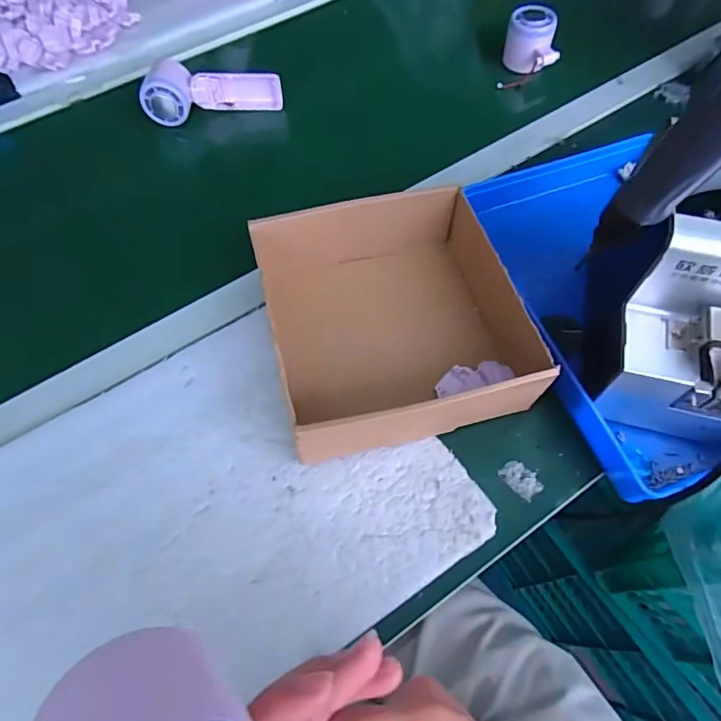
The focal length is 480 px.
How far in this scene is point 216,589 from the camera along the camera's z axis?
0.338 meters

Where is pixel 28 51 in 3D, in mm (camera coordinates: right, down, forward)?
(-450, -419, 651)

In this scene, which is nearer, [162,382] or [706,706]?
[162,382]

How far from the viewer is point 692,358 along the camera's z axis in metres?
0.321

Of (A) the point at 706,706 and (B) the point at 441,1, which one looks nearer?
(A) the point at 706,706

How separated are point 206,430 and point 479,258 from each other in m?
0.302

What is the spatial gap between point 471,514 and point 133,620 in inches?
9.82

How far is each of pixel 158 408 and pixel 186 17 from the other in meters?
0.641

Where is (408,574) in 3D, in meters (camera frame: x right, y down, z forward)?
(0.034, 0.151, 0.338)

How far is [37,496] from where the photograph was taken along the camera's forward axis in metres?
0.366

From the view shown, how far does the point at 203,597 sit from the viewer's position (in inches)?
13.27

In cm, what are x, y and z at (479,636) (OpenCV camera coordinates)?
(10.3, 23.9, 41.5)

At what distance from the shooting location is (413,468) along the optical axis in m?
0.374

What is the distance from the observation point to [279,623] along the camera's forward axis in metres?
0.327

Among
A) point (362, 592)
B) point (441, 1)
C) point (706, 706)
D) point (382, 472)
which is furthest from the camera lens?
point (441, 1)

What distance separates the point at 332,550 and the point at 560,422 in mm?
210

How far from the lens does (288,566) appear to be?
1.133 feet

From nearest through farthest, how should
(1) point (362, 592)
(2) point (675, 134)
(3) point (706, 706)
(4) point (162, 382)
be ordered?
(2) point (675, 134) < (1) point (362, 592) < (4) point (162, 382) < (3) point (706, 706)

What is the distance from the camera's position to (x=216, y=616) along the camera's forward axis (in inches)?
12.99

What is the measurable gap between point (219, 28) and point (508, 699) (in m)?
0.899

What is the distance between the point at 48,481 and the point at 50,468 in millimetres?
10

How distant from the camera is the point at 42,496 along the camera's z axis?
367 millimetres

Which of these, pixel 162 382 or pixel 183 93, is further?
pixel 183 93
